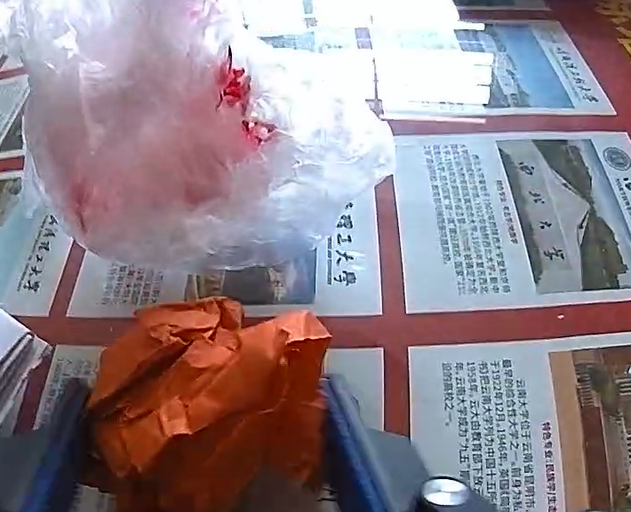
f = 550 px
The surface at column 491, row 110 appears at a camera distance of 0.20 m.
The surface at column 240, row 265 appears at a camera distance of 0.15 m.
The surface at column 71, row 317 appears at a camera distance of 0.16 m.
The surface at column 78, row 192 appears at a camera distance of 0.14 m.
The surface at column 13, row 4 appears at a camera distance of 0.11 m.
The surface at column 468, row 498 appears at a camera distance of 0.08 m.
